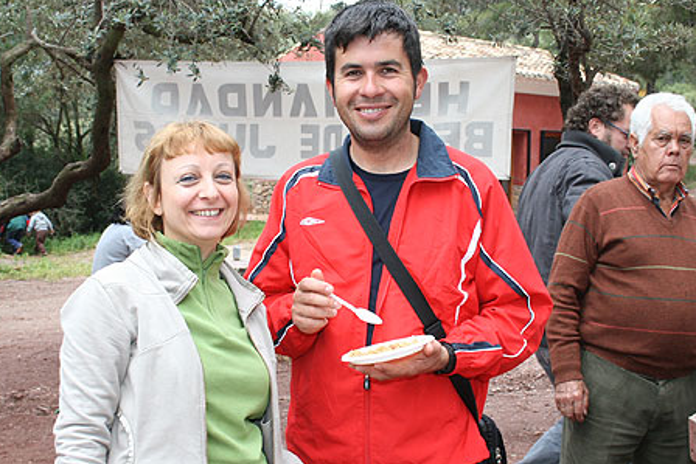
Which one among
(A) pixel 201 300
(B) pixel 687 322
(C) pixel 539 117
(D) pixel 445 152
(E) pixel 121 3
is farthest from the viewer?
(C) pixel 539 117

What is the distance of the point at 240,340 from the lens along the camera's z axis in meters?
1.99

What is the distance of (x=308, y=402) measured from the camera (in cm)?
233

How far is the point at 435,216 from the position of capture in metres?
2.27

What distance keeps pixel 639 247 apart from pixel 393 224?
46.9 inches

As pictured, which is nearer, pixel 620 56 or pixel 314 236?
pixel 314 236

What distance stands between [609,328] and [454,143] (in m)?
3.18

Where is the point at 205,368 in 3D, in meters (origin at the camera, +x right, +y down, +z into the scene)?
(-0.32, 0.31, 1.87)

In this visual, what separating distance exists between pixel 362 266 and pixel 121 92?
451cm

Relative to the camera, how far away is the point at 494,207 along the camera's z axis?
2302 millimetres

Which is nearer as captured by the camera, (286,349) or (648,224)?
(286,349)

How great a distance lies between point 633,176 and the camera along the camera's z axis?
318 centimetres

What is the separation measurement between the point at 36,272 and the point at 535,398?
1259 centimetres

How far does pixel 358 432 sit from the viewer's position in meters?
2.23

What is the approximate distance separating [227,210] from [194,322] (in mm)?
308

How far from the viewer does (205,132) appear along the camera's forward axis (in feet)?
6.74

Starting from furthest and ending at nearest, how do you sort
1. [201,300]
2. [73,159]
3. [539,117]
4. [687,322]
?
[73,159]
[539,117]
[687,322]
[201,300]

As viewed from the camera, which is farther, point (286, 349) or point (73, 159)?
point (73, 159)

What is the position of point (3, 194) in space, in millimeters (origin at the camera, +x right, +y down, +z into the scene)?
(-9134, -989, 21952)

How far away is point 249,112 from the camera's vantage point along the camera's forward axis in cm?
632

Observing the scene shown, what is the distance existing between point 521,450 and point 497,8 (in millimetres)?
3577

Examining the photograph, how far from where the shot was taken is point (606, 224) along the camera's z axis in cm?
310

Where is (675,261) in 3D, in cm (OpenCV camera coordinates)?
(117, 11, 303)
